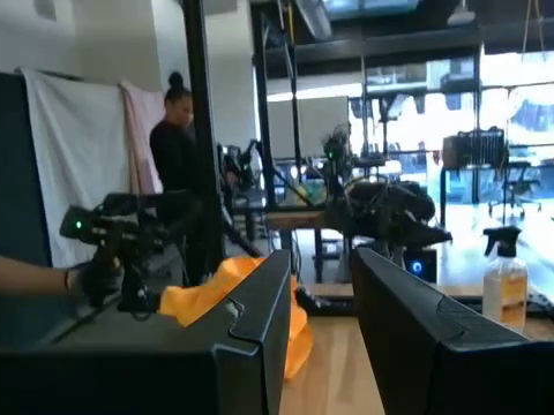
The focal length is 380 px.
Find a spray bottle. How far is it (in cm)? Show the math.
Pixel: (506, 277)
Edge pixels: (484, 278), (526, 278)
Span in pixels = 526 - 484 = 42 px
Actual span ~ 8.0 cm
Distance from the camera = focal length * actual span / span in pixels = 380 * 8.0 / 42 = 72.4 cm
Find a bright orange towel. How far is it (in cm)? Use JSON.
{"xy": [187, 303], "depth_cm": 71.8}
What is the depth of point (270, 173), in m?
2.41
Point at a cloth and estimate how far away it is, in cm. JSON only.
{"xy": [77, 110], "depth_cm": 293.4}
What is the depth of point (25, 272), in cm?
82.6
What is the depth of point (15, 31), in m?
3.12
